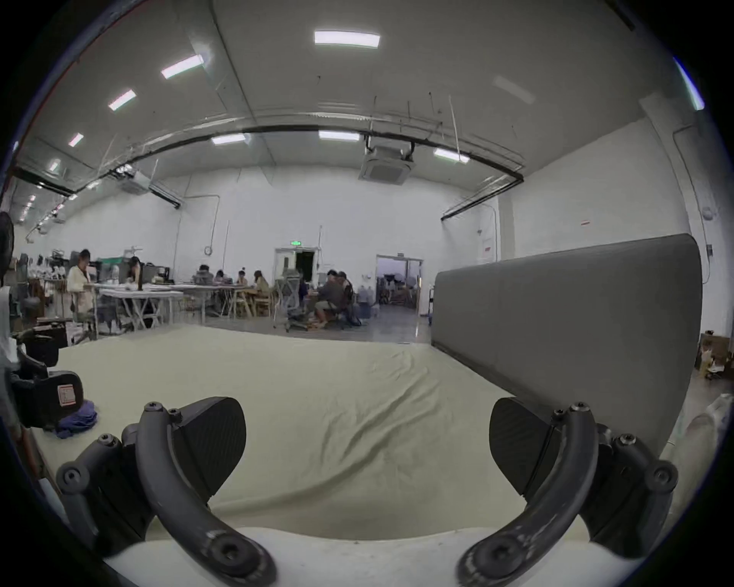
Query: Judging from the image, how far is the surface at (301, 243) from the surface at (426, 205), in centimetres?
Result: 483.8cm.
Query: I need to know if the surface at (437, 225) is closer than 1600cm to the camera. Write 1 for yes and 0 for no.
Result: 1
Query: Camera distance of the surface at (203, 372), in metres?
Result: 0.649m.
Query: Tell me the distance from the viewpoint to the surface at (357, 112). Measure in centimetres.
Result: 408.7cm.
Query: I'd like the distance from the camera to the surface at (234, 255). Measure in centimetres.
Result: 663.3cm.
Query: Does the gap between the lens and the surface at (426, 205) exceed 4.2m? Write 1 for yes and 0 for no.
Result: 1
